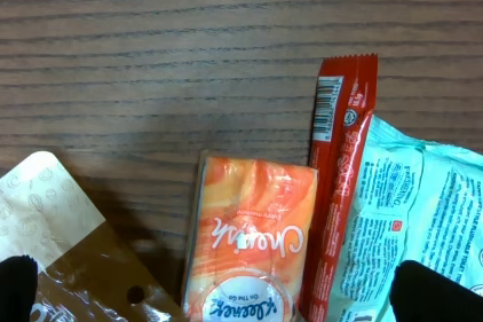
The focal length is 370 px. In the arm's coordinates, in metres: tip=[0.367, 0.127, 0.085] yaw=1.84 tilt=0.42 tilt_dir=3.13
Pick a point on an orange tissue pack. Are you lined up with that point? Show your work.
Orange tissue pack: pixel (254, 199)
Where the gripper would land: (198, 219)
Gap right in the image ≈ 0.024 m
Gap up in the image ≈ 0.009 m
Image right, in the arm's axes = (cos(yaw), sin(yaw)) = (cos(1.84), sin(1.84)) = (-0.266, 0.964)
Image up, in the arm's axes = (-sin(yaw), cos(yaw)) = (-0.964, -0.266)
Move = gap right * image right + gap up * image up = 0.024 * (-0.266, 0.964) + 0.009 * (-0.964, -0.266) = (-0.015, 0.021) m
Target = tip + move = (0.367, 0.127) + (-0.015, 0.021) = (0.352, 0.148) m
Length of the move = sqrt((-0.015)^2 + 0.021^2) = 0.026 m
Lined up (within 0.02 m)? 0.026 >= 0.02, so no
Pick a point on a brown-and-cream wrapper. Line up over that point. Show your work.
Brown-and-cream wrapper: pixel (32, 217)
Where the gripper would land: (198, 219)
Gap right in the image ≈ -0.072 m
Gap up in the image ≈ 0.000 m
Image right, in the arm's axes = (cos(yaw), sin(yaw)) = (cos(1.84), sin(1.84)) = (-0.266, 0.964)
Image up, in the arm's axes = (-sin(yaw), cos(yaw)) = (-0.964, -0.266)
Move = gap right * image right + gap up * image up = -0.072 * (-0.266, 0.964) + 0.000 * (-0.964, -0.266) = (0.019, -0.069) m
Target = tip + move = (0.367, 0.127) + (0.019, -0.069) = (0.386, 0.058) m
Length of the move = sqrt(0.019^2 + (-0.069)^2) = 0.072 m
Lined up to begin with (within 0.02 m)? 0.072 >= 0.02, so no
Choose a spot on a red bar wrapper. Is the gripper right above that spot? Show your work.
Red bar wrapper: pixel (348, 73)
Where the gripper would land: (198, 219)
Gap right in the image ≈ 0.070 m
Gap up in the image ≈ 0.066 m
Image right, in the arm's axes = (cos(yaw), sin(yaw)) = (cos(1.84), sin(1.84)) = (-0.266, 0.964)
Image up, in the arm's axes = (-sin(yaw), cos(yaw)) = (-0.964, -0.266)
Move = gap right * image right + gap up * image up = 0.070 * (-0.266, 0.964) + 0.066 * (-0.964, -0.266) = (-0.082, 0.050) m
Target = tip + move = (0.367, 0.127) + (-0.082, 0.050) = (0.285, 0.177) m
Length of the move = sqrt((-0.082)^2 + 0.050^2) = 0.096 m
Lined up (within 0.02 m)? 0.096 >= 0.02, so no
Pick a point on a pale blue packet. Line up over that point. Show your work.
Pale blue packet: pixel (427, 210)
Where the gripper would land: (198, 219)
Gap right in the image ≈ 0.106 m
Gap up in the image ≈ 0.003 m
Image right, in the arm's axes = (cos(yaw), sin(yaw)) = (cos(1.84), sin(1.84)) = (-0.266, 0.964)
Image up, in the arm's axes = (-sin(yaw), cos(yaw)) = (-0.964, -0.266)
Move = gap right * image right + gap up * image up = 0.106 * (-0.266, 0.964) + 0.003 * (-0.964, -0.266) = (-0.031, 0.101) m
Target = tip + move = (0.367, 0.127) + (-0.031, 0.101) = (0.336, 0.228) m
Length of the move = sqrt((-0.031)^2 + 0.101^2) = 0.106 m
Lined up to begin with (within 0.02 m)? 0.106 >= 0.02, so no
